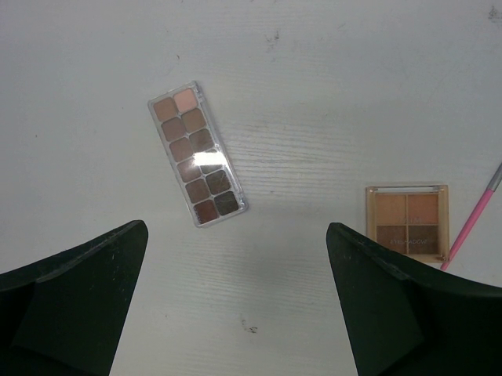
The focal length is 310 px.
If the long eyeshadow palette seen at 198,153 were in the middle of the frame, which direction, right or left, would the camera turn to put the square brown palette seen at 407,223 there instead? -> right
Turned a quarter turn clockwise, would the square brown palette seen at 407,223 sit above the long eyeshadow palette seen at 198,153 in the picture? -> no
